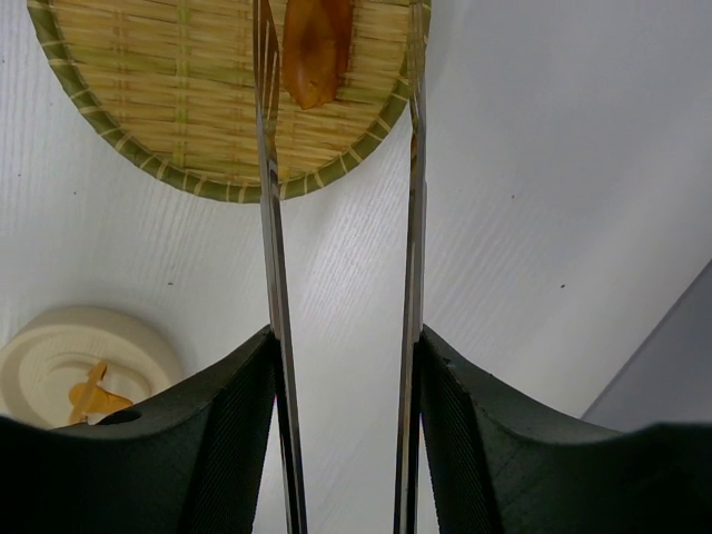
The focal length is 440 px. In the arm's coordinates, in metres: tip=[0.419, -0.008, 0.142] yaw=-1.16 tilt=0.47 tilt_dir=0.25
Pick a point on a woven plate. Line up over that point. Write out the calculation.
Woven plate: at (157, 71)
Where the gripper would land: (330, 222)
Offset right in the image ≈ -0.085 m
Offset up in the image ≈ 0.082 m
Image right, in the arm's axes = (cos(yaw), sin(yaw)) = (cos(-1.16), sin(-1.16)) = (0.399, -0.917)
Image up, in the arm's axes = (-sin(yaw), cos(yaw)) = (0.917, 0.399)
Move = offset right · image right + offset up · image up = -0.085 · (0.399, -0.917) + 0.082 · (0.917, 0.399) = (0.041, 0.111) m
New position = tip + move = (0.419, -0.008) + (0.041, 0.111) = (0.460, 0.103) m
Distance to move = √(0.041² + 0.111²) = 0.118 m
Lined up before the move (within 0.02 m)? 0.118 ≥ 0.02, so no
